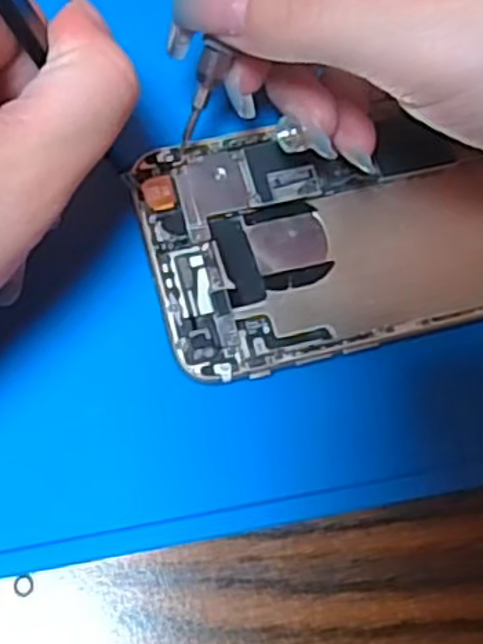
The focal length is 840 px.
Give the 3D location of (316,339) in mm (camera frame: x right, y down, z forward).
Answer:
(19, 4, 218)

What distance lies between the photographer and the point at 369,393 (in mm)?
215

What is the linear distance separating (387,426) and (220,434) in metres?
0.04

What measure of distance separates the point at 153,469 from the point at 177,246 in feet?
0.19

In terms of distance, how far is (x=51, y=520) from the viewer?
20.4 centimetres

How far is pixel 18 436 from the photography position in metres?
0.21

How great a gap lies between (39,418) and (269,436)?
0.189 ft

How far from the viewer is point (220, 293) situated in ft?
0.71

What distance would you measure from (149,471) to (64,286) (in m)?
0.05

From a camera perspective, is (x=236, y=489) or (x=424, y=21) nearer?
(x=424, y=21)

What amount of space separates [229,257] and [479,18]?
0.09 m

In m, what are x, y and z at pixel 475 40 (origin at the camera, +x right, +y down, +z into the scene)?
(0.046, -0.055, 0.163)

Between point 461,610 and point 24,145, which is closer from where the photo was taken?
point 24,145

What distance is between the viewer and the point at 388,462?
21.3 cm

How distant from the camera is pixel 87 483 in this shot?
0.679 feet

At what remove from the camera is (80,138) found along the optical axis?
0.16 m

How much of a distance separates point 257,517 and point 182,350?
0.04m

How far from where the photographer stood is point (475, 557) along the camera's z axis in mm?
211

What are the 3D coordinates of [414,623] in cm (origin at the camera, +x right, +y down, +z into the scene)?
(4.0, 7.0, 20.6)

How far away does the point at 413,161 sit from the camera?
0.23 metres

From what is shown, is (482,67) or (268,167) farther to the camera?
(268,167)
